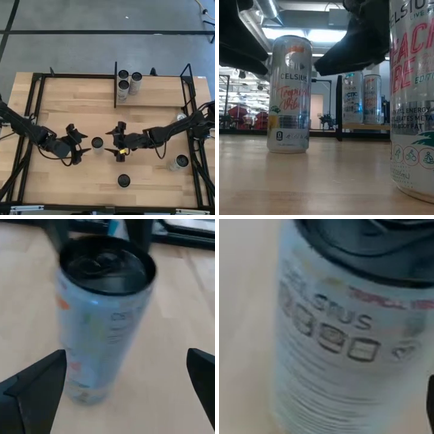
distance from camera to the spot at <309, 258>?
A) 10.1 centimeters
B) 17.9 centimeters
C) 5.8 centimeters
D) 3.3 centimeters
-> A
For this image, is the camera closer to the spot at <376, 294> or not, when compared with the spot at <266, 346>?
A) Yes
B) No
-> A
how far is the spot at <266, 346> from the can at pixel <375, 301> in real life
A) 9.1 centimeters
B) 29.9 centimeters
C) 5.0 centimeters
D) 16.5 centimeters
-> D
